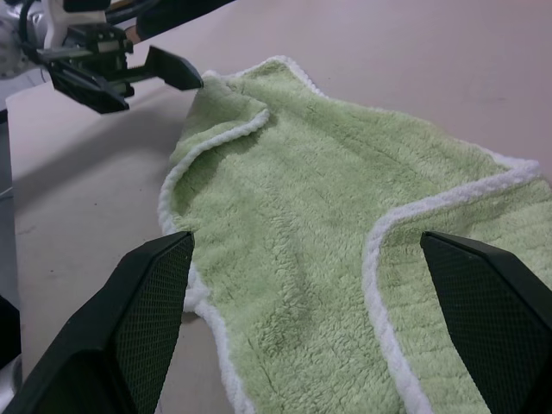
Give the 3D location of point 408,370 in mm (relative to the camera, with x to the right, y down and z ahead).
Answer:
(60, 73, 151)

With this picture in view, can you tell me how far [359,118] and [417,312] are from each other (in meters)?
0.167

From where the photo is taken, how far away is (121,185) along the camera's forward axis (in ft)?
1.052

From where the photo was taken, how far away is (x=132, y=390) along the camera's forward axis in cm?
6.1

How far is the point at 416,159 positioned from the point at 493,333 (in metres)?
0.189

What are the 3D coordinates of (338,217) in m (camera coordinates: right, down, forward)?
(0.044, 0.007, 0.229)

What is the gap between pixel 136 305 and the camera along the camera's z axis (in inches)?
2.51

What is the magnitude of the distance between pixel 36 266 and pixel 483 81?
0.421 metres

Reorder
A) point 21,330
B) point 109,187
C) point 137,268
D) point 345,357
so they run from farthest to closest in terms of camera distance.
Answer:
point 109,187, point 21,330, point 345,357, point 137,268

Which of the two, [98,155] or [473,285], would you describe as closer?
[473,285]

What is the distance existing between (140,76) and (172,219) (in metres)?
0.165

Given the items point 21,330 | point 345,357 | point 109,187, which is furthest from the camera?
point 109,187

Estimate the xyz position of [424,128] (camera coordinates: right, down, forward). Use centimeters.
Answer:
(11.1, -5.8, 24.8)

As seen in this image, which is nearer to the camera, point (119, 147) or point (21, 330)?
point (21, 330)

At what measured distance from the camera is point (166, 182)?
28.0cm

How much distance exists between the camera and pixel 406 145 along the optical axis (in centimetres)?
24.7

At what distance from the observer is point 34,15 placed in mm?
297

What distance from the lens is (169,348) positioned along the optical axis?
0.080m

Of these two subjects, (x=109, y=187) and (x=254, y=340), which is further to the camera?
(x=109, y=187)

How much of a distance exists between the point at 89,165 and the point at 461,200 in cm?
35.1

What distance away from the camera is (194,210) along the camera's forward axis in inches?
10.57

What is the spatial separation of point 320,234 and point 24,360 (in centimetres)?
21.0

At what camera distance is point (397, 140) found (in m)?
0.253
